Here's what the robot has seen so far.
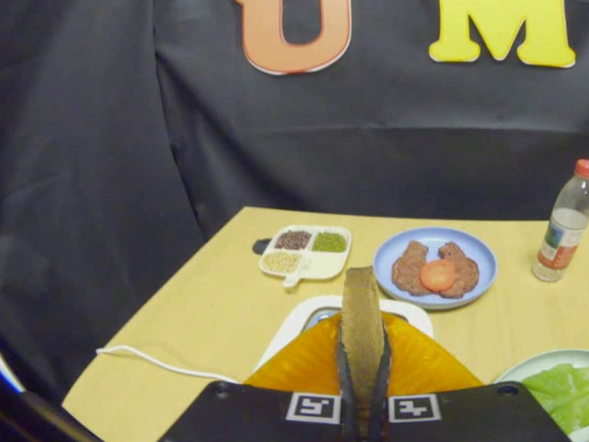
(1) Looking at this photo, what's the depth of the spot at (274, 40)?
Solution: approximately 629 millimetres
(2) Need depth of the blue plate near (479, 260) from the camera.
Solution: approximately 451 millimetres
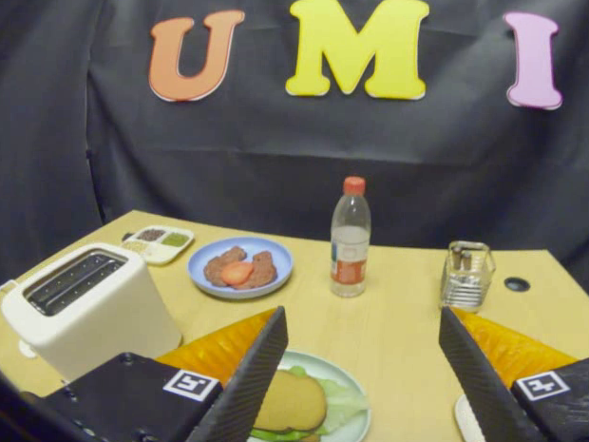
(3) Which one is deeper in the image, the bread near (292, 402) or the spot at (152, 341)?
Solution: the spot at (152, 341)
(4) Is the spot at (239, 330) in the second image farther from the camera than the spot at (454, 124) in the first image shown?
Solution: no
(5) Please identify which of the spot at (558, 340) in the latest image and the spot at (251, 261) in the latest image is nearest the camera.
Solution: the spot at (558, 340) in the latest image
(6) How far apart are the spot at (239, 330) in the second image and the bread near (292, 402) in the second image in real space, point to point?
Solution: approximately 243 millimetres
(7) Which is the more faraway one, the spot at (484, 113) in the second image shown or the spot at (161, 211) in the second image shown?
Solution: the spot at (161, 211) in the second image shown
